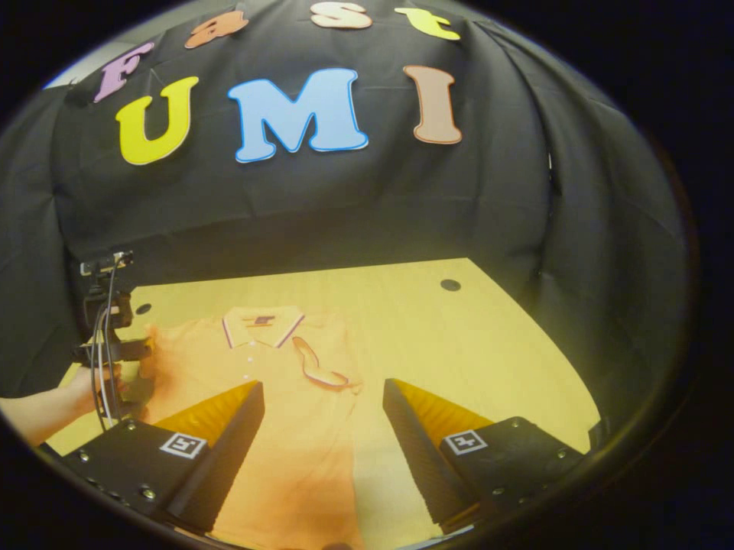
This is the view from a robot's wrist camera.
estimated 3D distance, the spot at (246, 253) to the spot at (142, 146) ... 0.547 metres
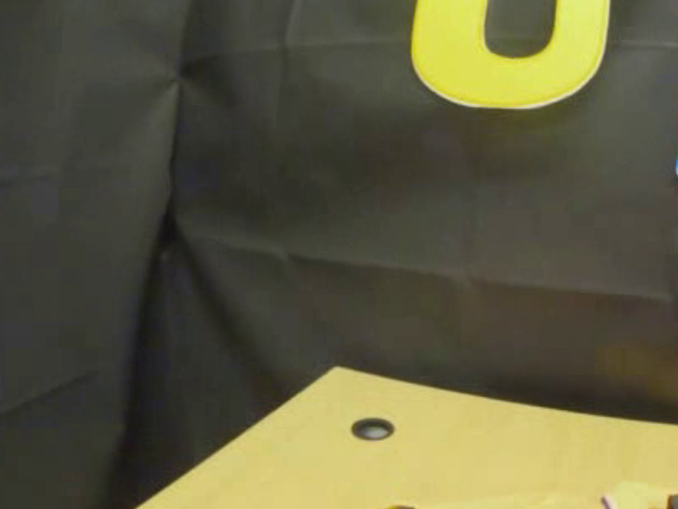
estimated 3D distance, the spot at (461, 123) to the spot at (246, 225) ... 0.437 metres
